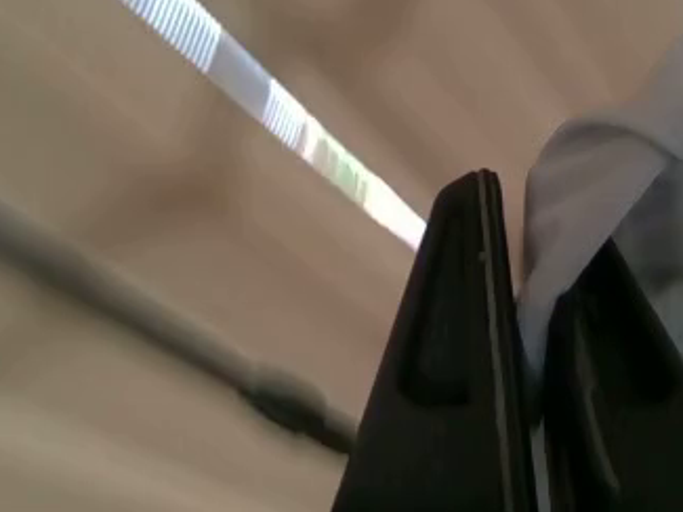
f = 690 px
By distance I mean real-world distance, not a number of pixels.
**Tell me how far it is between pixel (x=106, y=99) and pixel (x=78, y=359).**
Estimated: 0.238 metres.

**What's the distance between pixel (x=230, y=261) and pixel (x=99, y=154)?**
Close to 0.149 metres.

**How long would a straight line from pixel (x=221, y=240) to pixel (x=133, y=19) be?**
I get 0.204 metres.

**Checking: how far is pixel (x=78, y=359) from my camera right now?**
It's 0.640 metres away.

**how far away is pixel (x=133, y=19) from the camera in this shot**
0.501 metres from the camera.

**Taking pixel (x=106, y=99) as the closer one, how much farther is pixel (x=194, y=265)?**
That's about 0.116 metres.

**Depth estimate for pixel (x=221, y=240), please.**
Approximately 0.632 metres.

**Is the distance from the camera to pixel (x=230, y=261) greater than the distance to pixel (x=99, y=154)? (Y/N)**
Y.

